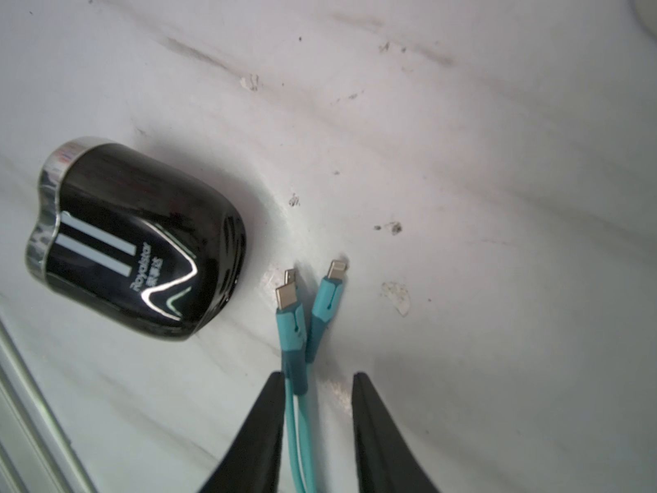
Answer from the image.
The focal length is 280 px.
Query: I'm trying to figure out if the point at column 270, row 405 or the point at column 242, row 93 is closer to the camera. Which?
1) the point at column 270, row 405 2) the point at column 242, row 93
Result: 1
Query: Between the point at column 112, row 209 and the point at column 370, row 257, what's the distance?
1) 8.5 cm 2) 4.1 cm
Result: 1
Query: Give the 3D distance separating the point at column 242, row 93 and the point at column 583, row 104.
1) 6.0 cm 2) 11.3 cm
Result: 2
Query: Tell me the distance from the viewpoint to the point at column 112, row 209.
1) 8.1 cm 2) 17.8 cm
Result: 1
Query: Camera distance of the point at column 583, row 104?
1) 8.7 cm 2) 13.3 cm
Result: 1
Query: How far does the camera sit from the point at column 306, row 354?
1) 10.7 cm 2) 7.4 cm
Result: 1
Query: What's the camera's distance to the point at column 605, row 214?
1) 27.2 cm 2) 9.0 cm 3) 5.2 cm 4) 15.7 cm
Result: 2
